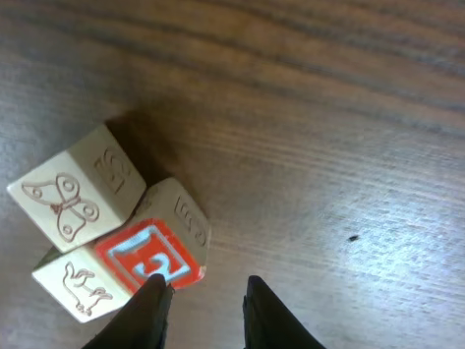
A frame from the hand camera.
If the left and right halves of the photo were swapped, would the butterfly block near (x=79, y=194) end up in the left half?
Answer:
No
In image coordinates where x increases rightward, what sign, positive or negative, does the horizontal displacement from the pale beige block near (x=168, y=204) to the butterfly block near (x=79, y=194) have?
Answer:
Negative
